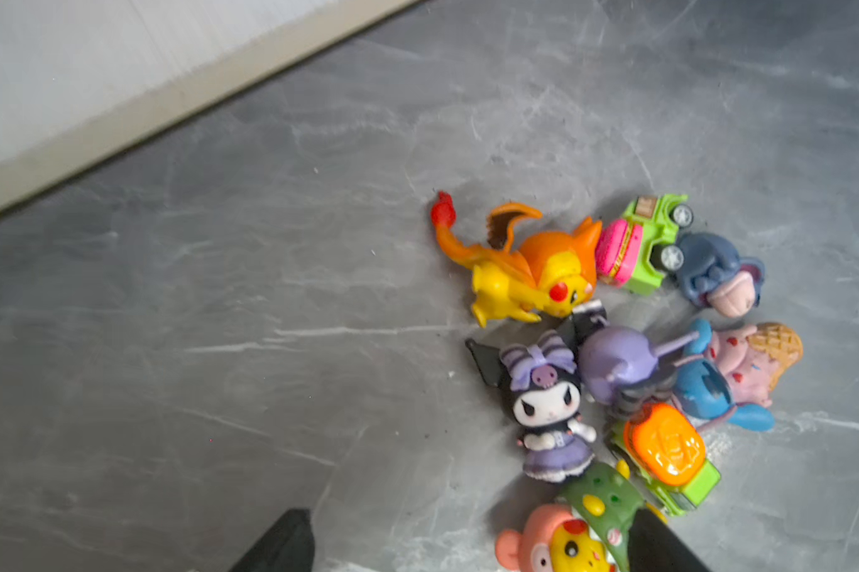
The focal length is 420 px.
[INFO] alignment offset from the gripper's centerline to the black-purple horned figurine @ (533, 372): 26 millimetres to the right, 23 millimetres down
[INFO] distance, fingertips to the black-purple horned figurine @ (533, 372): 93 millimetres
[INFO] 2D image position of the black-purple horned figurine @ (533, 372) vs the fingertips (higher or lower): higher
